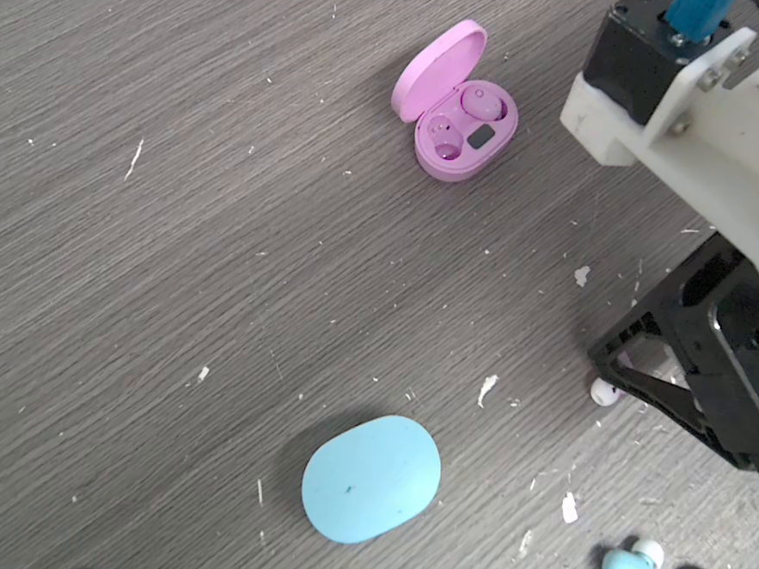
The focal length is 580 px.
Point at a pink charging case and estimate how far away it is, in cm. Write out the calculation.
Position in the image: (464, 114)
Edge pixels: (428, 46), (485, 166)
Size in the image = sqrt((485 - 428)**2 + (166 - 46)**2) = 133 px
Actual size ~ 6.2 cm
Depth = focal length * actual size / size in the image = 580 * 6.2 / 133 = 27.0 cm
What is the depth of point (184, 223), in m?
0.30
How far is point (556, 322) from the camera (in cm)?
28.5
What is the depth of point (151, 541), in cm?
24.7
